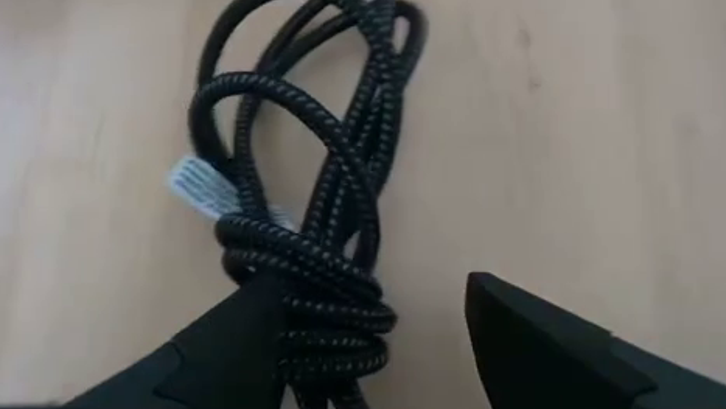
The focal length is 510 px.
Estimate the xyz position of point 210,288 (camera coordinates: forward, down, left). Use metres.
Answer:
(0.143, 0.024, 0.044)

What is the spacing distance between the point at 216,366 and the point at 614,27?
0.15 metres

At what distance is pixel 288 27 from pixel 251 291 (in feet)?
0.32

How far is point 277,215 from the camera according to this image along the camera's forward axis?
144 millimetres

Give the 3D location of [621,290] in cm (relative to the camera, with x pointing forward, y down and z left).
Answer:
(13.5, 2.2, -6.7)

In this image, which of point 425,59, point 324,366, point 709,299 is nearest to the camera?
point 324,366

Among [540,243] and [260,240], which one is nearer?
[260,240]

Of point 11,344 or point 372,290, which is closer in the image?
point 372,290

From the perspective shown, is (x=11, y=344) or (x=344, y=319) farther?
(x=11, y=344)

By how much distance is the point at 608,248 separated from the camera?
5.43 inches

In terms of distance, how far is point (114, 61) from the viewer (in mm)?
167

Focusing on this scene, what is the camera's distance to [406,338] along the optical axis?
13.5cm

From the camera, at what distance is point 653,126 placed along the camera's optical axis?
0.480 ft

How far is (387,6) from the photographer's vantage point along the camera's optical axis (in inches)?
5.74

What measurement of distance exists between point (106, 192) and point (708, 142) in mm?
176

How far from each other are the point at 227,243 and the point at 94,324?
5.5 cm

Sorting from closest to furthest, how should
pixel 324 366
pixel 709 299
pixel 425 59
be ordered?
pixel 324 366 < pixel 709 299 < pixel 425 59

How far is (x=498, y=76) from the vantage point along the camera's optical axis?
154 millimetres

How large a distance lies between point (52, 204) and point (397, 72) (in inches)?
4.51

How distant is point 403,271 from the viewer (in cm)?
14.0

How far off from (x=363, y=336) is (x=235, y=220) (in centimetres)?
4.1

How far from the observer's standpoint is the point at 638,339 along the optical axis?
0.13 metres

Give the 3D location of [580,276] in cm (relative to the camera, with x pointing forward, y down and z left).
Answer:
(13.6, 1.9, -5.7)
